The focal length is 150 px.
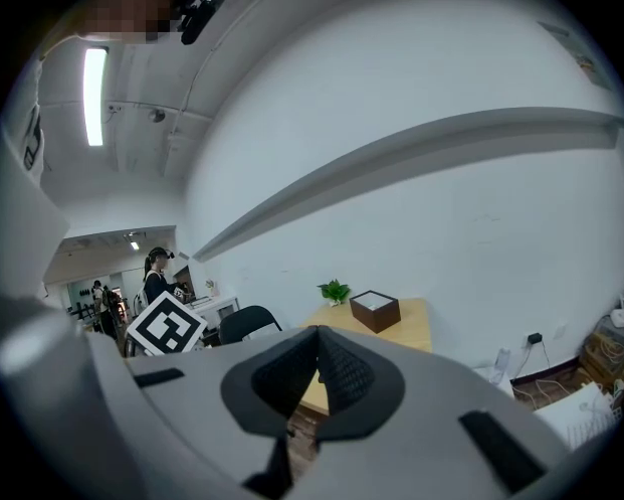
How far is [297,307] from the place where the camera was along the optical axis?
117.3 cm

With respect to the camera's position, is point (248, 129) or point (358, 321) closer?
point (358, 321)

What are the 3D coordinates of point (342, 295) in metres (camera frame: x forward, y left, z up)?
(0.887, -0.182, -0.275)

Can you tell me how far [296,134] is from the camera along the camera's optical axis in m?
0.792

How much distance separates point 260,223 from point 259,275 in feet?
1.604

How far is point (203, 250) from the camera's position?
2.159 meters

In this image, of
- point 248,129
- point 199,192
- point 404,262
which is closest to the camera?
point 404,262

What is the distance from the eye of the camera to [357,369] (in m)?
0.062

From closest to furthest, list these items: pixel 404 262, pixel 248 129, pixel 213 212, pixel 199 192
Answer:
pixel 404 262
pixel 248 129
pixel 213 212
pixel 199 192

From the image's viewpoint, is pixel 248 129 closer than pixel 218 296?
Yes

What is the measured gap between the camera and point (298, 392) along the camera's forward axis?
7.7cm

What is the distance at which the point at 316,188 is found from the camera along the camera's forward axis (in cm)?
94.2

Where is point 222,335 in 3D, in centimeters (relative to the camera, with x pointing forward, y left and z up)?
(90.0, 63.4, -59.8)

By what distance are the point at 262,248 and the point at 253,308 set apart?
52.0 cm

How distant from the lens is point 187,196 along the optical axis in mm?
2392

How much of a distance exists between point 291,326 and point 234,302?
1.016 meters

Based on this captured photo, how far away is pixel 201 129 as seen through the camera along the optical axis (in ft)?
5.407

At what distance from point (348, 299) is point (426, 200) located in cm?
70.4

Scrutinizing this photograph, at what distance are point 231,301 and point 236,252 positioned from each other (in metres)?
0.695

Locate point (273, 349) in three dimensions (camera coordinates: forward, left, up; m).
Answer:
(0.072, 0.021, -0.054)

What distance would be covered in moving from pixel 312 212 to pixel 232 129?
51.99 inches

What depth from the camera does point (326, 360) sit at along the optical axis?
0.294ft
